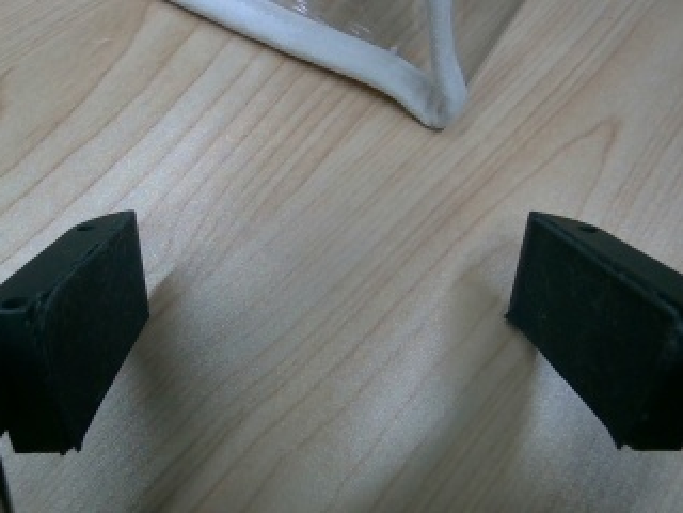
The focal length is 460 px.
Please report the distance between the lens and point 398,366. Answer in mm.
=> 100 millimetres
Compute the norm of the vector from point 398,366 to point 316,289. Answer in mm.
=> 24 millimetres
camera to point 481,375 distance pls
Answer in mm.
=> 102 millimetres
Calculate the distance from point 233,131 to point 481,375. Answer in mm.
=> 84 millimetres
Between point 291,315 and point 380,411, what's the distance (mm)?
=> 28 millimetres
